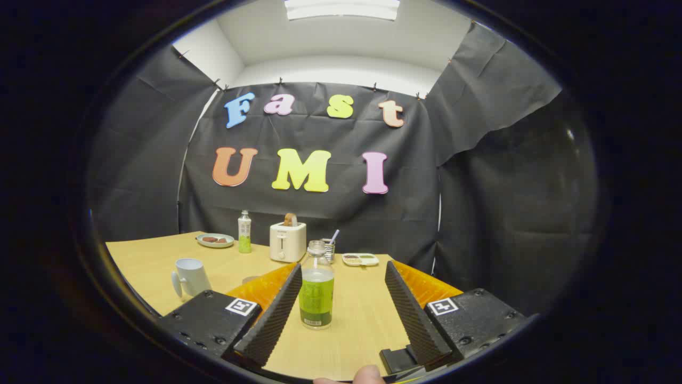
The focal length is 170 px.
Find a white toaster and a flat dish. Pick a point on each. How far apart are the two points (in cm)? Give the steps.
White toaster: pixel (288, 241), depth: about 62.9 cm
Flat dish: pixel (360, 260), depth: about 66.1 cm
Gap in the image plane: about 30.1 cm
Depth gap = 66.1 - 62.9 = 3.2 cm
Distance = sqrt(gap in the image plane^2 + depth gap^2) = sqrt(30.1^2 + 3.2^2) = 30.3 cm
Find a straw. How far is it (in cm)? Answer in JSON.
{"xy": [334, 236], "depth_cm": 76.8}
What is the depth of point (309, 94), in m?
1.069
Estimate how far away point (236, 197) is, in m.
0.893
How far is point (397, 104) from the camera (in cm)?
109.8
